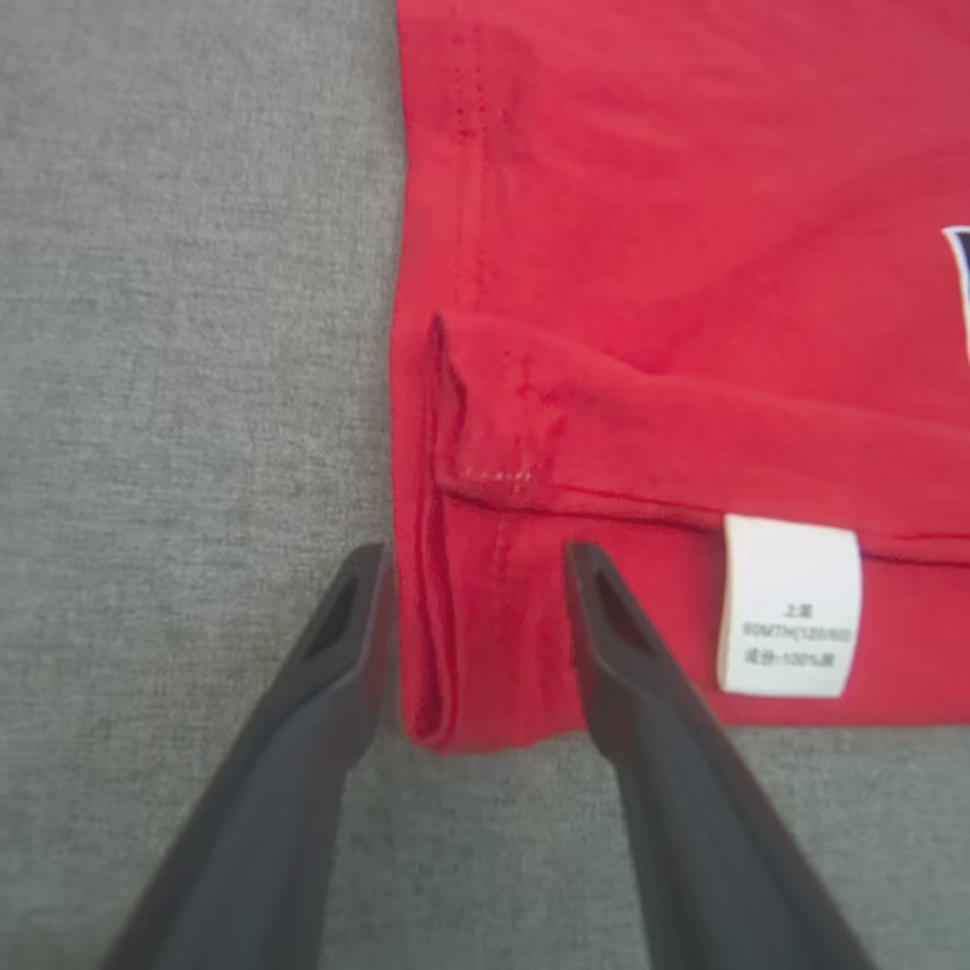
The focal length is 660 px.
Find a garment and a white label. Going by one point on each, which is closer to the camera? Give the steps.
Garment: pixel (846, 240), depth ≈ 16.6 cm
White label: pixel (792, 570), depth ≈ 12.3 cm
Depths: 12.3 < 16.6
Closer to the camera: white label
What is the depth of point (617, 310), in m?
0.14
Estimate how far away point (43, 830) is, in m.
0.10
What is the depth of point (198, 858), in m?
0.06
